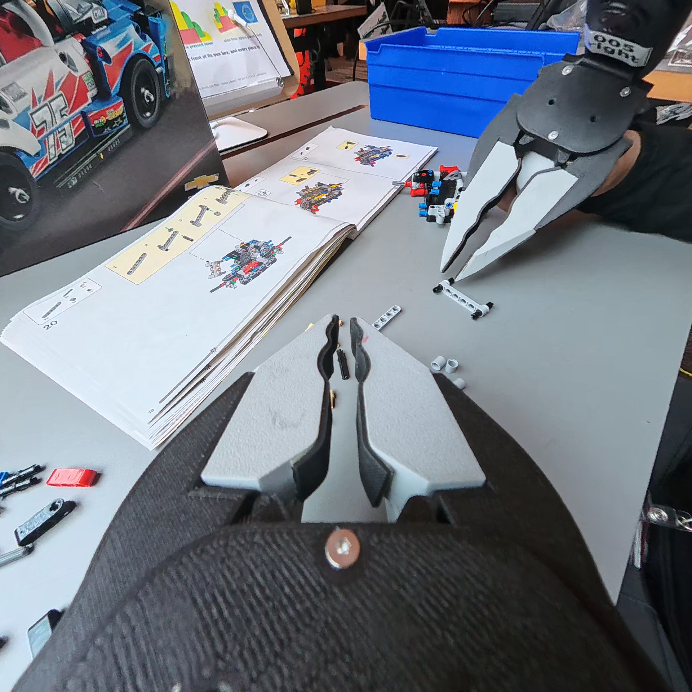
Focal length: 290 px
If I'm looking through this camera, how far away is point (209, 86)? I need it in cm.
Roughly 38.9 cm from the viewpoint.
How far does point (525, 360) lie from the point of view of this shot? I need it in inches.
It's about 8.3 in away.
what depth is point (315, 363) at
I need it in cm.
9.9 cm from the camera.
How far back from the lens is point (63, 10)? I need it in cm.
Somewhere near 22.5 cm.
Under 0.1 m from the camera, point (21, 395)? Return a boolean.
false
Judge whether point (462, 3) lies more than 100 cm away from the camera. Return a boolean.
true
